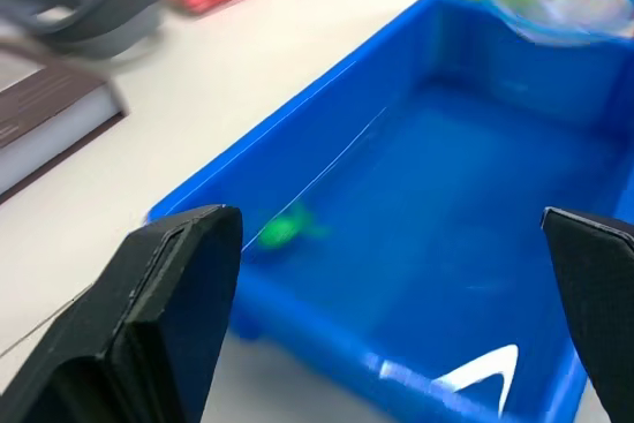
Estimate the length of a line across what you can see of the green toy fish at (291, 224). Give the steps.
Actual size ≈ 3.6 cm
Opposite edges: (258, 235), (312, 218)
Size in pixels = √((312 − 258)² + (235 − 218)²) = 57 px
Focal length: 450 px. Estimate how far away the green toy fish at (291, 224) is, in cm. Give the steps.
Depth = focal length × actual size / size in pixels = 450 × 3.6 / 57 = 28.4 cm
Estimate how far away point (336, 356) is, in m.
0.17
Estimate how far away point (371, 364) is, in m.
0.16
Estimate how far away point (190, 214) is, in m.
0.08
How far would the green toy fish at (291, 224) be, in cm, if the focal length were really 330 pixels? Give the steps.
Depth = focal length × actual size / size in pixels = 330 × 3.6 / 57 = 20.8 cm
